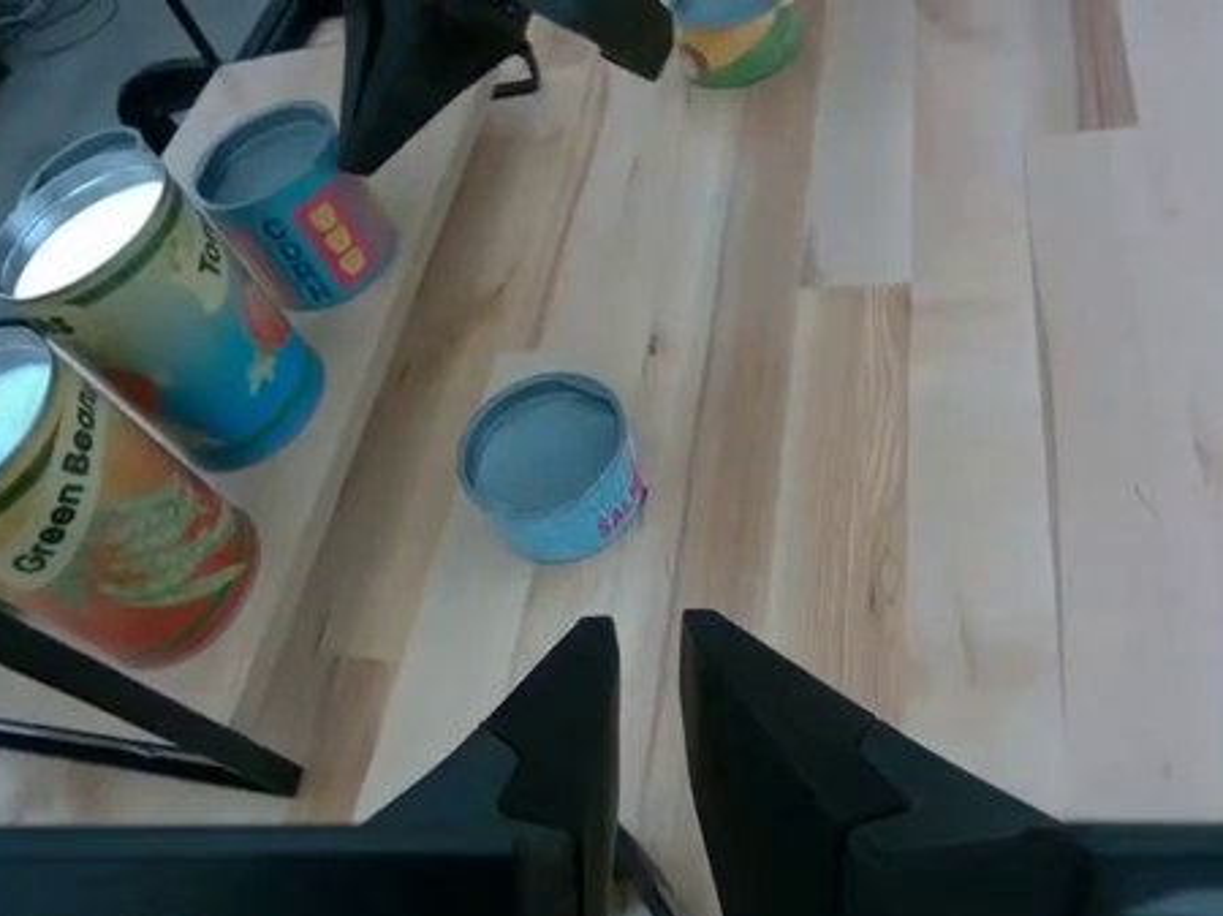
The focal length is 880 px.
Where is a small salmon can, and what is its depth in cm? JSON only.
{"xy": [297, 213], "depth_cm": 34.6}
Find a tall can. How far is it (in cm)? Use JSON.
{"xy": [115, 267], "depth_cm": 26.9}
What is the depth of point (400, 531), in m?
0.365
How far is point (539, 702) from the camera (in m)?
0.079
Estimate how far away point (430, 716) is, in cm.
31.7
